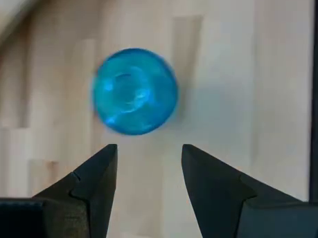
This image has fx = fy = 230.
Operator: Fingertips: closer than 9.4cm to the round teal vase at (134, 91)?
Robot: yep
